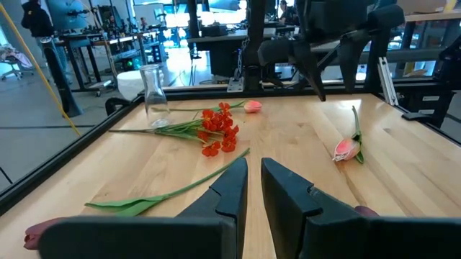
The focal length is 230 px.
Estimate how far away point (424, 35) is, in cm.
248.8
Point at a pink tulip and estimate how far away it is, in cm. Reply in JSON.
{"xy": [253, 106], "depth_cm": 61.2}
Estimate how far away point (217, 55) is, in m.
1.311
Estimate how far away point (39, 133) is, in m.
2.869
